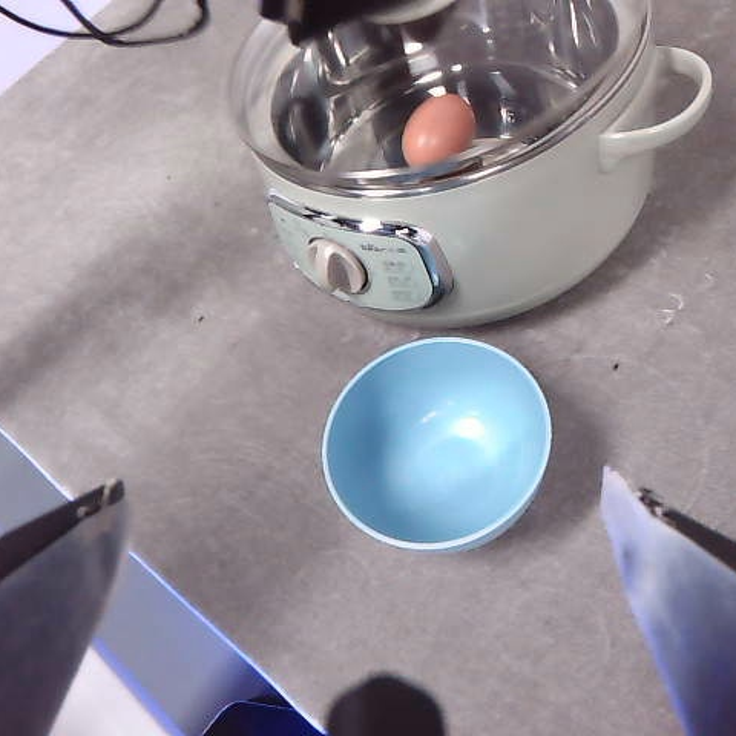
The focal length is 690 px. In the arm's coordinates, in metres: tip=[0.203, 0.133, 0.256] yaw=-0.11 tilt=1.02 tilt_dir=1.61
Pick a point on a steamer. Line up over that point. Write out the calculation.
Steamer: at (485, 215)
Going straight down, the gripper lands at: (489, 724)
Error right in the picture ≈ 0.028 m
Error up in the picture ≈ 0.213 m
Picture right, in the arm's axes = (cos(yaw), sin(yaw)) = (cos(-0.11), sin(-0.11)) = (0.994, -0.110)
Picture up, in the arm's axes = (-sin(yaw), cos(yaw)) = (0.110, 0.994)
Move = error right · picture right + error up · picture up = 0.028 · (0.994, -0.110) + 0.213 · (0.110, 0.994) = (0.051, 0.209) m
Goal = tip + move = (0.203, 0.133) + (0.051, 0.209) = (0.254, 0.342) m
Distance to move = √(0.051² + 0.209²) = 0.215 m
Lined up before the move (within 0.02 m)? 0.215 ≥ 0.02, so no
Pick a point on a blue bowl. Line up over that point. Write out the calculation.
Blue bowl: at (437, 442)
Going straight down, the gripper lands at: (489, 724)
Error right in the picture ≈ -0.015 m
Error up in the picture ≈ 0.145 m
Picture right, in the arm's axes = (cos(yaw), sin(yaw)) = (cos(-0.11), sin(-0.11)) = (0.994, -0.110)
Picture up, in the arm's axes = (-sin(yaw), cos(yaw)) = (0.110, 0.994)
Move = error right · picture right + error up · picture up = -0.015 · (0.994, -0.110) + 0.145 · (0.110, 0.994) = (0.001, 0.146) m
Goal = tip + move = (0.203, 0.133) + (0.001, 0.146) = (0.204, 0.279) m
Distance to move = √(0.001² + 0.146²) = 0.146 m
Lined up before the move (within 0.02 m)? 0.146 ≥ 0.02, so no
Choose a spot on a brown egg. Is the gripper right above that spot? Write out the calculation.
Brown egg: at (437, 129)
Going straight down, the gripper lands at: (489, 724)
Error right in the picture ≈ 0.006 m (measured in the arm's xy plane; from this camera angle, the point appears left of the landing spot)
Error up in the picture ≈ 0.322 m
Picture right, in the arm's axes = (cos(yaw), sin(yaw)) = (cos(-0.11), sin(-0.11)) = (0.994, -0.110)
Picture up, in the arm's axes = (-sin(yaw), cos(yaw)) = (0.110, 0.994)
Move = error right · picture right + error up · picture up = 0.006 · (0.994, -0.110) + 0.322 · (0.110, 0.994) = (0.041, 0.319) m
Goal = tip + move = (0.203, 0.133) + (0.041, 0.319) = (0.244, 0.452) m
Distance to move = √(0.041² + 0.319²) = 0.322 m
Lined up (within 0.02 m)? 0.322 ≥ 0.02, so no
